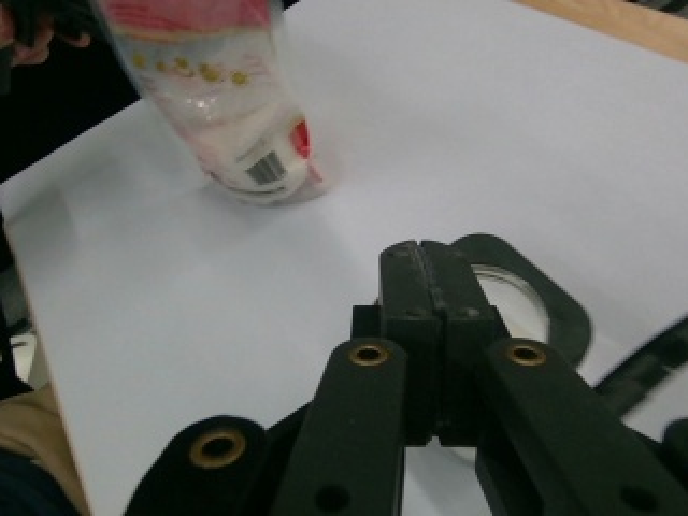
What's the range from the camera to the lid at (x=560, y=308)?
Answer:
It's roughly 17.8 cm from the lens.
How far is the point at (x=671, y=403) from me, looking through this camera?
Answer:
Approximately 21.7 cm.
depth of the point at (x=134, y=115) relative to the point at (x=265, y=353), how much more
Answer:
I'd say 20.2 cm.
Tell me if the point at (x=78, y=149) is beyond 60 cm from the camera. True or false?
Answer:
false
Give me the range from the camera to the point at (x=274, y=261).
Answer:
That's 34.5 cm.
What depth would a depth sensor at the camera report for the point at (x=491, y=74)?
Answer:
The depth is 39.0 cm.
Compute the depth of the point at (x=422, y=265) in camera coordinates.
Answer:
10.3 cm from the camera.
